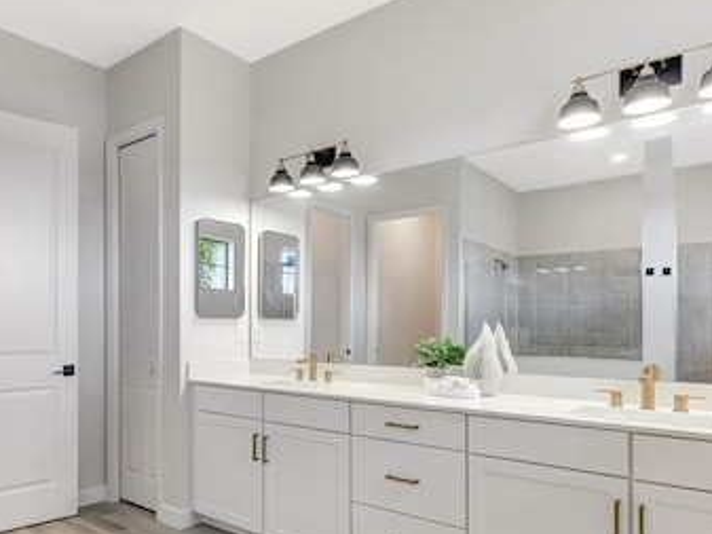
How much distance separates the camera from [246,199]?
358 centimetres

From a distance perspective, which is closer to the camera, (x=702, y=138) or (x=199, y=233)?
(x=702, y=138)

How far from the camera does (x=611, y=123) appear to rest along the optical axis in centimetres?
256

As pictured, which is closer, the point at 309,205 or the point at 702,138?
the point at 702,138

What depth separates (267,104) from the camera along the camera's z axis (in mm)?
3601

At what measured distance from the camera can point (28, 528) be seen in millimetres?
2688

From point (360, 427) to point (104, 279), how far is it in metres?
2.04

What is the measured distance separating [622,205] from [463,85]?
909 millimetres

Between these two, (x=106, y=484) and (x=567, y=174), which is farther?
(x=106, y=484)

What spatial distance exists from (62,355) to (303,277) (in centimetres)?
153

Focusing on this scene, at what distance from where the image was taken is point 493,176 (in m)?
2.81

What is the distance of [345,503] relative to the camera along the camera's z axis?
241 cm

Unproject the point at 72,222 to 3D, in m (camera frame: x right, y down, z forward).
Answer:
(-1.73, -0.27, 3.15)

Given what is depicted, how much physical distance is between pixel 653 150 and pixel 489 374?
1.08 meters

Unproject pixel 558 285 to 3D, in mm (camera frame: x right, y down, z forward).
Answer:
(844, 100, 2637)

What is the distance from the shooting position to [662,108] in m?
2.41

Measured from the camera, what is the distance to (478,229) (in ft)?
9.33

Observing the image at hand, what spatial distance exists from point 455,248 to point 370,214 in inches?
21.2

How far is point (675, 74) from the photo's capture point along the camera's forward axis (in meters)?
2.42

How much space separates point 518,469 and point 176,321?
1936 mm

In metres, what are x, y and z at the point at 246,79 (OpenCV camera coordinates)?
(-0.74, -1.21, 3.66)
